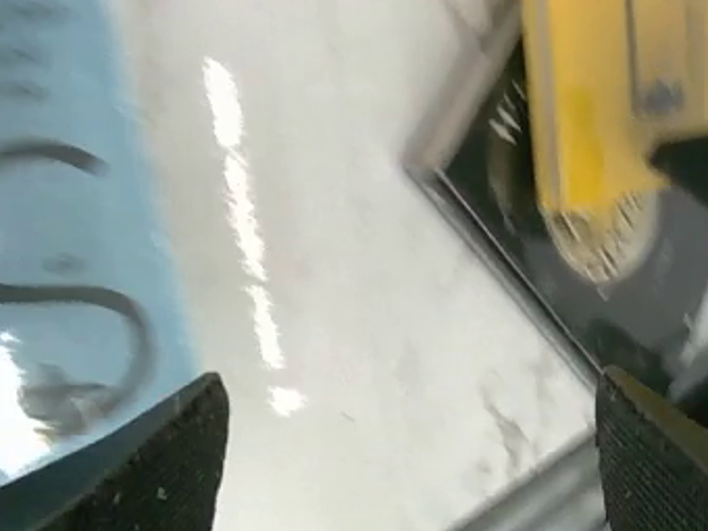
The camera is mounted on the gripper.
which farther the point at (504, 178) or the point at (194, 467): The point at (504, 178)
the point at (302, 523) depth estimate: 28.0 centimetres
the point at (377, 273) depth (from camera): 29.6 centimetres
point-to-point distance the point at (309, 419)–the point at (194, 467): 14.9 centimetres
viewer distance to the point at (309, 419): 27.9 centimetres
measured depth of the point at (23, 494): 9.5 centimetres
the point at (629, 107) → the point at (377, 273) length: 13.7 centimetres
the point at (504, 178)–the point at (302, 523) distance: 14.8 centimetres
